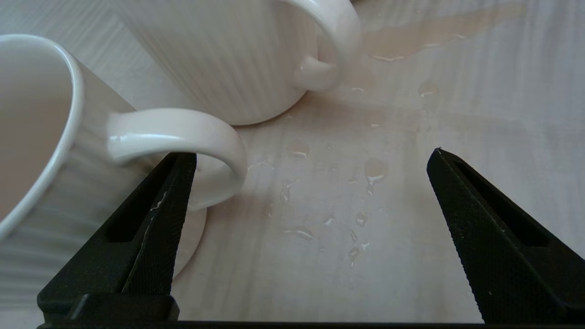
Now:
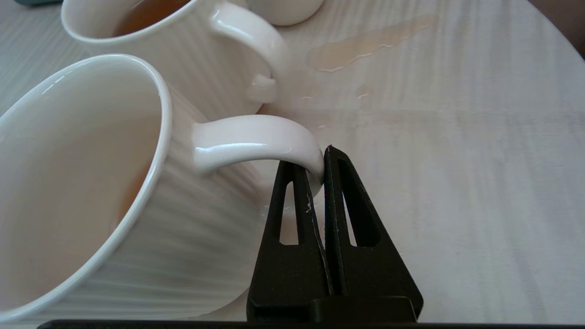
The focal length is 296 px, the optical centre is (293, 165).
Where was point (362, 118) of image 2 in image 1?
[425, 120]
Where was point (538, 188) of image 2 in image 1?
out of view
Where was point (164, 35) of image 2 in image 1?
out of view
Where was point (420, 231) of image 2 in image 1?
hidden
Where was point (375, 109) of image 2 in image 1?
[442, 112]
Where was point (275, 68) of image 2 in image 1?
[340, 50]
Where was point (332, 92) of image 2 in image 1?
[389, 85]
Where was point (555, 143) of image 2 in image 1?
out of view
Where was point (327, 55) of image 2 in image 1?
[386, 41]
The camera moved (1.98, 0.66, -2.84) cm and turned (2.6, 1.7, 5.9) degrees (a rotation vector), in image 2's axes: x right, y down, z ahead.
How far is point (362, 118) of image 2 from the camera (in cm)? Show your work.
Same point in image 1: (425, 120)
Lens distortion: small
Without the rotation = (425, 120) rotated by (-2.6, -1.7, -5.9) degrees = (409, 122)
Disparity in x = 409 - 362 = 47 px
Pixels from centre = 409 - 293 = 116 px
Depth = (focal length · move right - pixels from centre · move ahead) / disparity = (296 · 1.98 - 116 · (-2.84)) / 47 = (586.08 - (-329.44)) / 47 = 915.52 / 47 = 19.5 cm
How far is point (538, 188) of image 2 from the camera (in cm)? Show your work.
Same point in image 1: out of view, so can't triangulate
Depth by eye ≈ 15.2 cm
